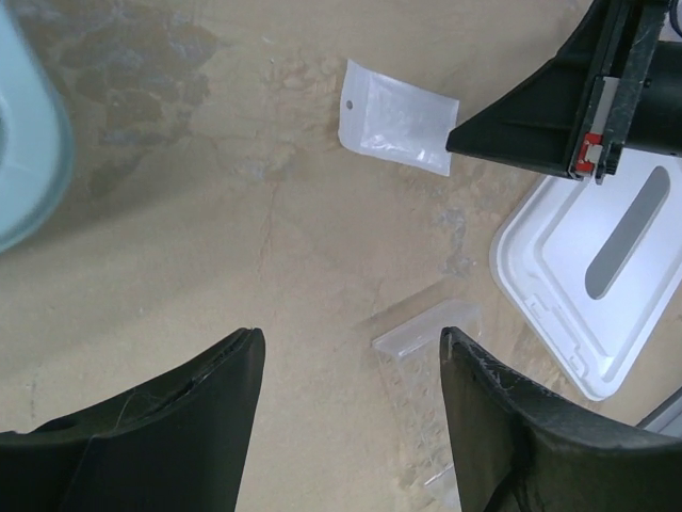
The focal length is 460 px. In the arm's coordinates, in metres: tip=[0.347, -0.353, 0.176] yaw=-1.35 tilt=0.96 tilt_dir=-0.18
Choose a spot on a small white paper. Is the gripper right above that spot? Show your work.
Small white paper: pixel (396, 117)
Where the gripper would land: (238, 304)
Error right in the image ≈ 0.110 m
Error up in the image ≈ 0.132 m
Image right, in the arm's axes = (cos(yaw), sin(yaw)) = (cos(-1.35), sin(-1.35)) = (0.219, -0.976)
Image up, in the arm's axes = (-sin(yaw), cos(yaw)) = (0.976, 0.219)
Move = error right * image right + error up * image up = 0.110 * (0.219, -0.976) + 0.132 * (0.976, 0.219) = (0.153, -0.078) m
Goal = tip + move = (0.347, -0.353) + (0.153, -0.078) = (0.500, -0.431) m
Length of the move = sqrt(0.153^2 + (-0.078)^2) = 0.172 m
Lined up (within 0.02 m)? 0.172 >= 0.02, so no
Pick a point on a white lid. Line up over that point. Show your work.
White lid: pixel (588, 261)
Where the gripper would land: (238, 304)
Error right in the image ≈ 0.310 m
Error up in the image ≈ 0.030 m
Image right, in the arm's axes = (cos(yaw), sin(yaw)) = (cos(-1.35), sin(-1.35)) = (0.219, -0.976)
Image up, in the arm's axes = (-sin(yaw), cos(yaw)) = (0.976, 0.219)
Move = error right * image right + error up * image up = 0.310 * (0.219, -0.976) + 0.030 * (0.976, 0.219) = (0.097, -0.296) m
Goal = tip + move = (0.347, -0.353) + (0.097, -0.296) = (0.444, -0.649) m
Length of the move = sqrt(0.097^2 + (-0.296)^2) = 0.311 m
Lined up to begin with (within 0.02 m)? 0.311 >= 0.02, so no
